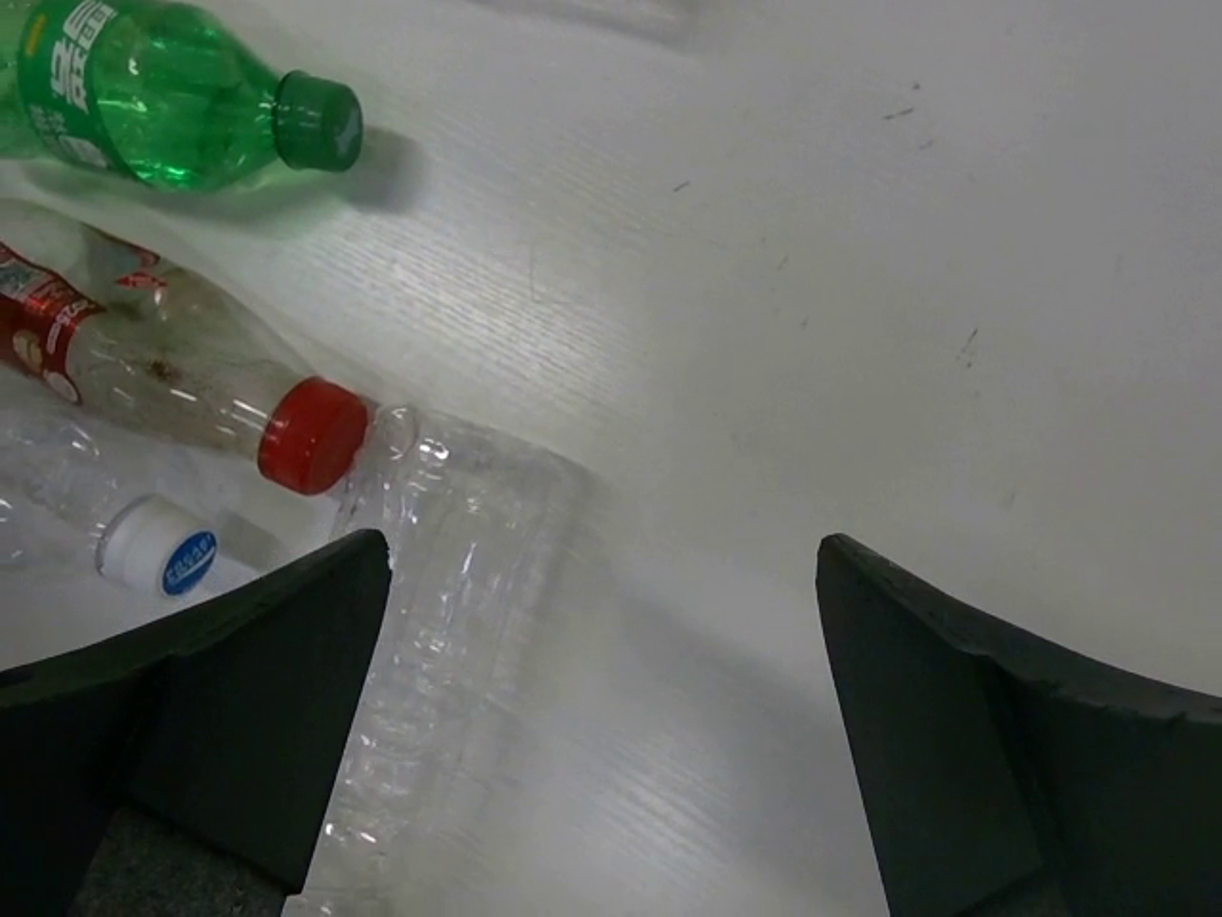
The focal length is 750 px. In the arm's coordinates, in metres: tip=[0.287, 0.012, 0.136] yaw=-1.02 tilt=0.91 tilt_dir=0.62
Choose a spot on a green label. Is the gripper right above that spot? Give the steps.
Green label: pixel (62, 33)
Going straight down, the gripper lands at: (647, 518)
Offset right in the image ≈ -0.183 m
Offset up in the image ≈ 0.157 m
Image right, in the arm's axes = (cos(yaw), sin(yaw)) = (cos(-1.02), sin(-1.02)) = (0.523, -0.852)
Image up, in the arm's axes = (-sin(yaw), cos(yaw)) = (0.852, 0.523)
Move = offset right × image right + offset up × image up = -0.183 × (0.523, -0.852) + 0.157 × (0.852, 0.523) = (0.038, 0.238) m
Target = tip + move = (0.287, 0.012) + (0.038, 0.238) = (0.325, 0.250) m
Length of the move = √(0.038² + 0.238²) = 0.241 m
Lined up (within 0.02 m)? 0.241 ≥ 0.02, so no
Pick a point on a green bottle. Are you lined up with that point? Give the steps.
Green bottle: pixel (138, 90)
Going straight down, the gripper lands at: (647, 518)
Offset right in the image ≈ -0.160 m
Offset up in the image ≈ 0.139 m
Image right, in the arm's axes = (cos(yaw), sin(yaw)) = (cos(-1.02), sin(-1.02)) = (0.523, -0.852)
Image up, in the arm's axes = (-sin(yaw), cos(yaw)) = (0.852, 0.523)
Move = offset right × image right + offset up × image up = -0.160 × (0.523, -0.852) + 0.139 × (0.852, 0.523) = (0.035, 0.209) m
Target = tip + move = (0.287, 0.012) + (0.035, 0.209) = (0.322, 0.221) m
Length of the move = √(0.035² + 0.209²) = 0.212 m
Lined up (within 0.02 m)? 0.212 ≥ 0.02, so no
